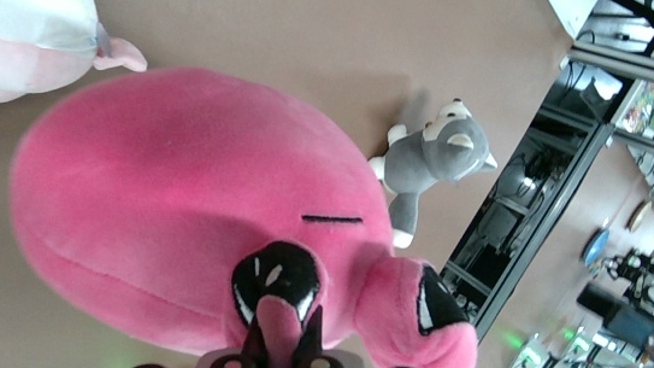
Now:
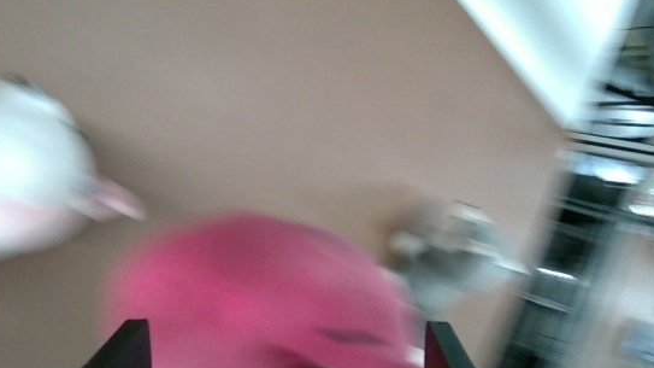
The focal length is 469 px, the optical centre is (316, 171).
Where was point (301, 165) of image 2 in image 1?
[303, 47]
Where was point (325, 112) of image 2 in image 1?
out of view
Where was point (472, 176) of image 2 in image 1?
[467, 75]
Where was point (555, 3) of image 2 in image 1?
out of view
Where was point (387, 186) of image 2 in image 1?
[384, 76]
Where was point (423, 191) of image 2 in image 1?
[418, 85]
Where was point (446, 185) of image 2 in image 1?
[441, 81]
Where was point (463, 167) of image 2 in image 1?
[459, 64]
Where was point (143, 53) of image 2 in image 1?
out of view
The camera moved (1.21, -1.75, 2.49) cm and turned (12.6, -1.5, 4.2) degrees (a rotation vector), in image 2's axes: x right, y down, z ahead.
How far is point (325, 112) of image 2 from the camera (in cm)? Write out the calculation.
Same point in image 1: out of view, so can't triangulate
Depth by eye: about 63.3 cm
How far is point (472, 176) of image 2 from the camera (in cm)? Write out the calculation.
Same point in image 1: (467, 75)
Lens distortion: small
Without the rotation = (467, 75) rotated by (-12.6, 1.5, -4.2) degrees = (473, 168)
Shift in y = 168 - 176 = -8 px, too small to triangulate
Depth by eye: about 88.6 cm
